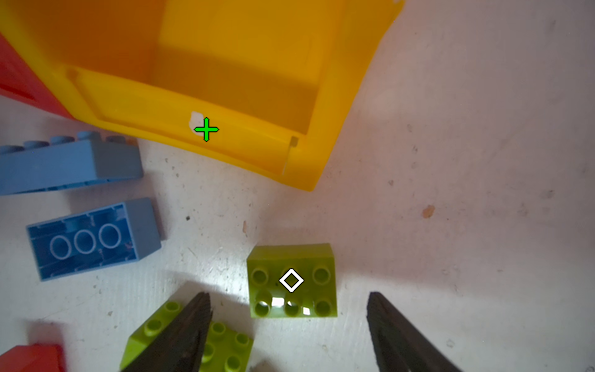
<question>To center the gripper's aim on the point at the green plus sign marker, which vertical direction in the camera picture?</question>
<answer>up</answer>
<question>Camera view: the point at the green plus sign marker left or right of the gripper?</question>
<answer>left</answer>
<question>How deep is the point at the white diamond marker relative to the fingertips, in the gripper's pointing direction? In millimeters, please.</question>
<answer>17 mm</answer>
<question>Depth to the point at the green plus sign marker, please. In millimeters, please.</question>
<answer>88 mm</answer>
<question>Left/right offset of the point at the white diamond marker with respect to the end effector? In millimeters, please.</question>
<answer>right 4 mm</answer>
